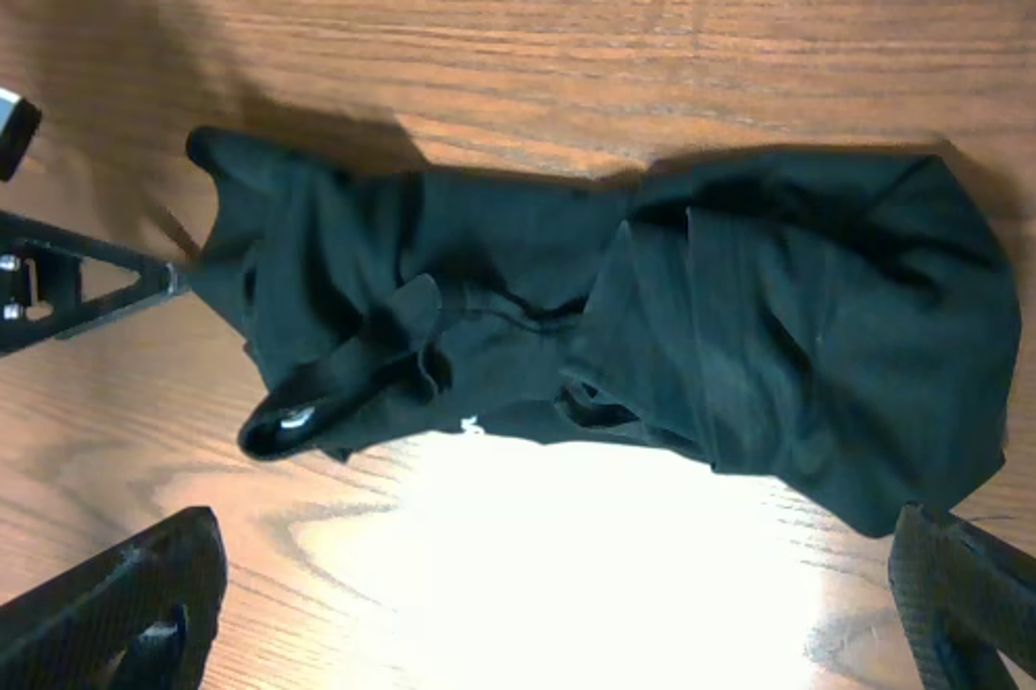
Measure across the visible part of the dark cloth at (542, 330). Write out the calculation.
Physical size ≈ 38.9 cm
Edge pixels: (227, 319), (1015, 349)
Size in the image = sqrt((1015 - 227)^2 + (349 - 319)^2) = 789 px
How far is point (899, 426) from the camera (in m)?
0.28
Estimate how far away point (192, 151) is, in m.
0.37
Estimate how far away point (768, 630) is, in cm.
35.6
